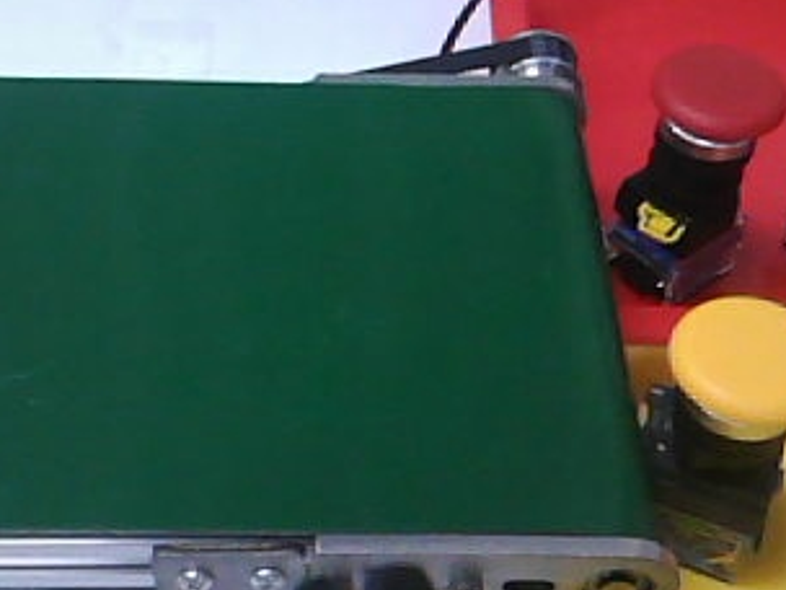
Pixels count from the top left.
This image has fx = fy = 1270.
[request] I'd like to know the width of the red button @ (717, 94).
[reply] 3.6 centimetres
[request] From the camera, how far is the red button @ (717, 94)?
[reply] 35.5 centimetres
